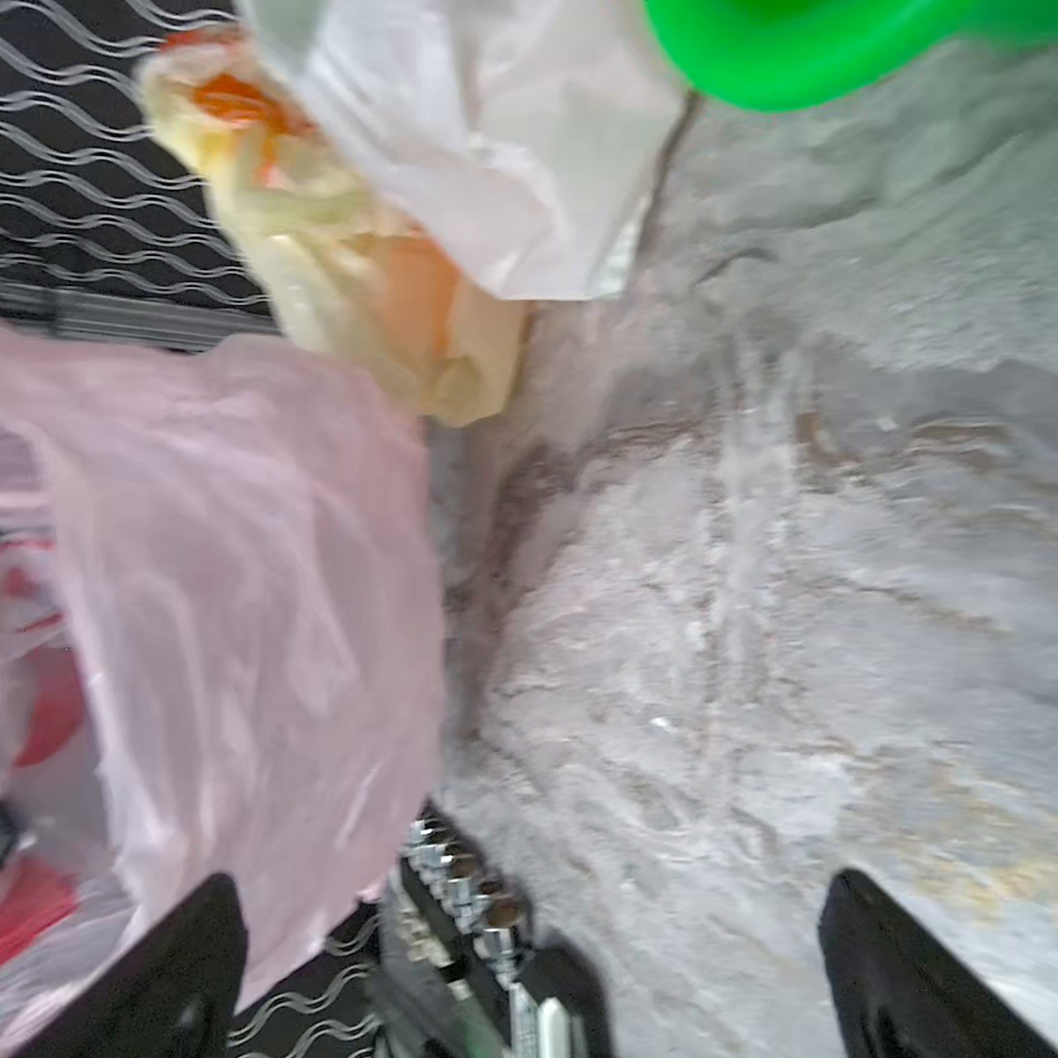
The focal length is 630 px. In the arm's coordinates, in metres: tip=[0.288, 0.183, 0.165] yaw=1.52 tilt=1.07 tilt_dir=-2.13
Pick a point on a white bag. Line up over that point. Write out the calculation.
White bag: pixel (501, 111)
Where the gripper would land: (1017, 740)
Offset right in the image ≈ -0.127 m
Offset up in the image ≈ 0.199 m
Image right, in the arm's axes = (cos(yaw), sin(yaw)) = (cos(1.52), sin(1.52)) = (0.051, 0.999)
Image up, in the arm's axes = (-sin(yaw), cos(yaw)) = (-0.999, 0.051)
Move = offset right × image right + offset up × image up = -0.127 × (0.051, 0.999) + 0.199 × (-0.999, 0.051) = (-0.205, -0.117) m
New position = tip + move = (0.288, 0.183) + (-0.205, -0.117) = (0.083, 0.066) m
Length of the move = √((-0.205)² + (-0.117)²) = 0.236 m
Lined up before the move (within 0.02 m)? 0.236 ≥ 0.02, so no
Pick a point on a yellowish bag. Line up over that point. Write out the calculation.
Yellowish bag: pixel (370, 292)
Where the gripper would land: (1017, 740)
Offset right in the image ≈ -0.281 m
Offset up in the image ≈ 0.184 m
Image right, in the arm's axes = (cos(yaw), sin(yaw)) = (cos(1.52), sin(1.52)) = (0.051, 0.999)
Image up, in the arm's axes = (-sin(yaw), cos(yaw)) = (-0.999, 0.051)
Move = offset right × image right + offset up × image up = -0.281 × (0.051, 0.999) + 0.184 × (-0.999, 0.051) = (-0.198, -0.271) m
New position = tip + move = (0.288, 0.183) + (-0.198, -0.271) = (0.090, -0.088) m
Length of the move = √((-0.198)² + (-0.271)²) = 0.336 m
Lined up before the move (within 0.02 m)? 0.336 ≥ 0.02, so no
